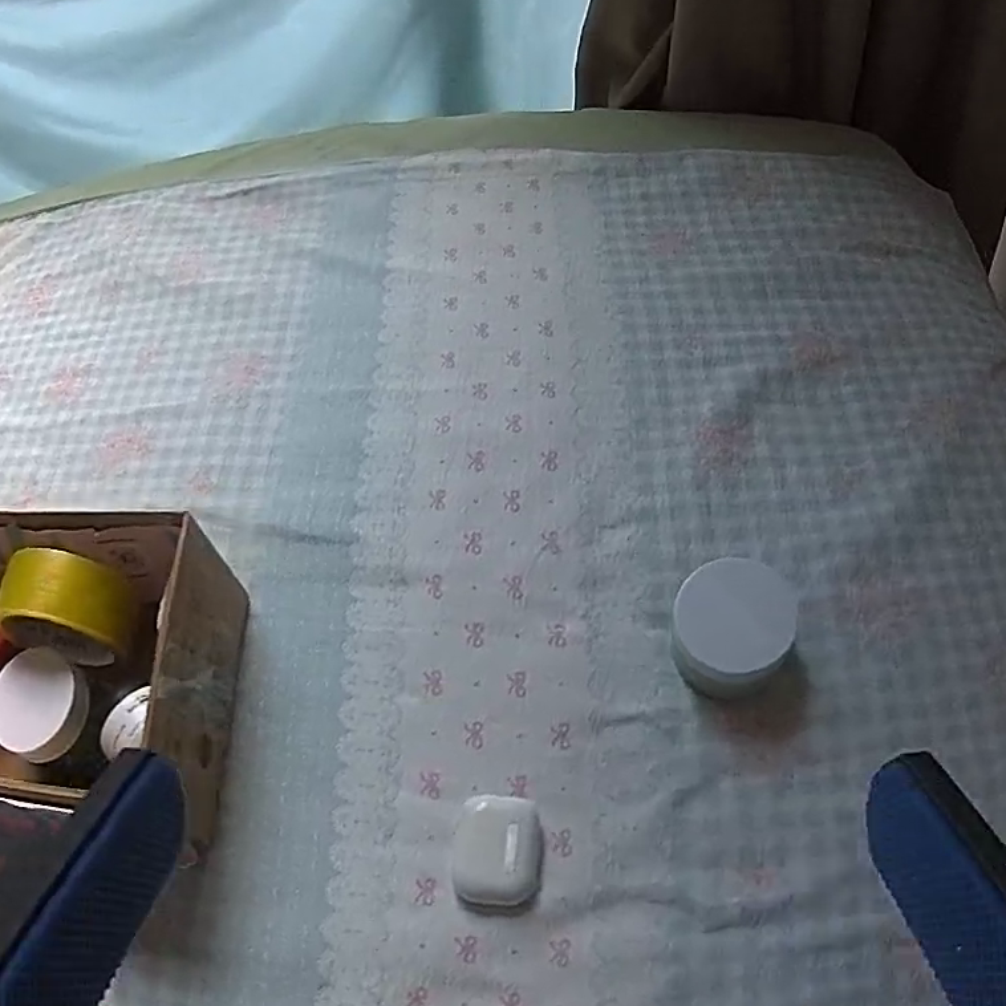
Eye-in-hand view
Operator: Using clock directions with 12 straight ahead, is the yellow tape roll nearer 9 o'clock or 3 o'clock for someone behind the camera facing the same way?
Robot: 9 o'clock.
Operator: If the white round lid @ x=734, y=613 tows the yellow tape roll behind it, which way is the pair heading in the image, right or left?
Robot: Right.
